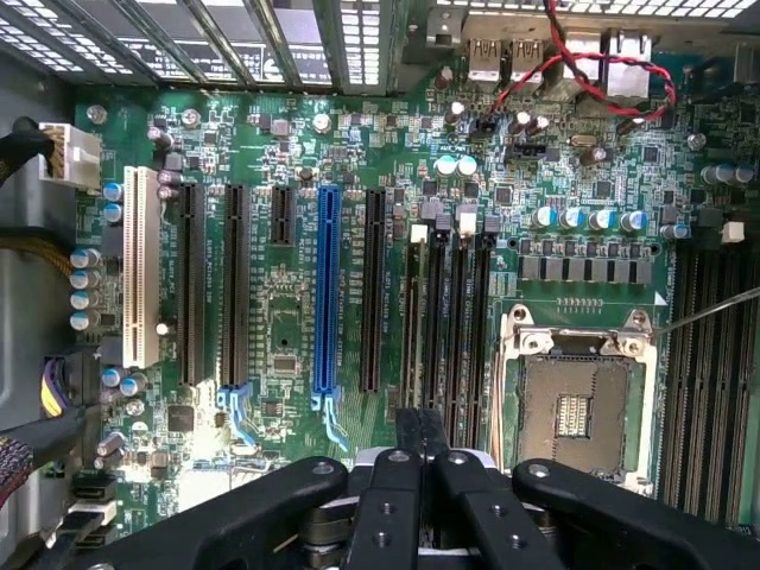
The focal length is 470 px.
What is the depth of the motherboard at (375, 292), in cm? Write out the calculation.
True size ≈ 27.1 cm
Edges: (75, 313), (676, 273)
Size in pixels = √((676 - 75)² + (313 - 273)²) = 602 px
Distance = focal length × true size / size in pixels = 470 × 27.1 / 602 = 21.2 cm
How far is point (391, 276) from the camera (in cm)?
21.2
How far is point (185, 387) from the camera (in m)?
0.21
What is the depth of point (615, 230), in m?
0.21
